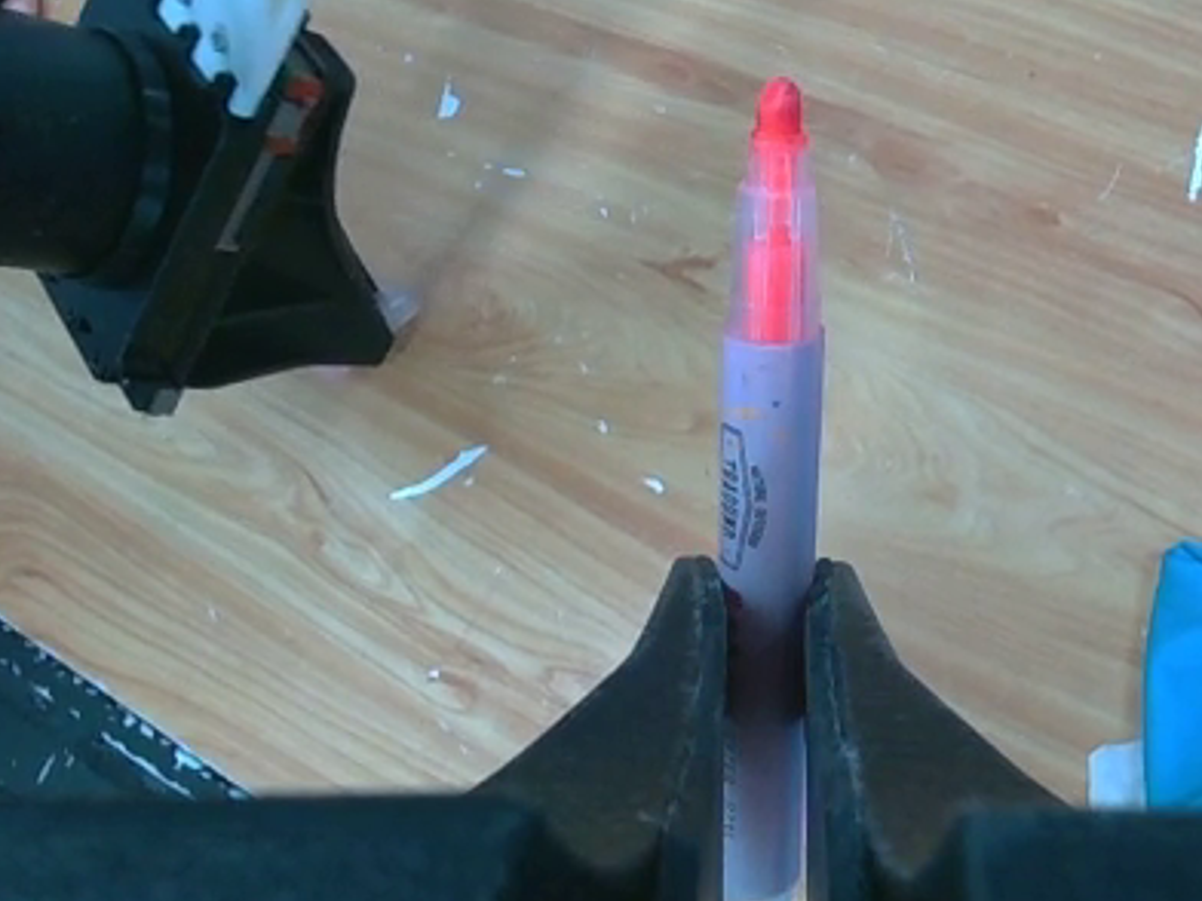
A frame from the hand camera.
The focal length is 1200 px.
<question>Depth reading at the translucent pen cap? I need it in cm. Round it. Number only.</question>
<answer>12</answer>
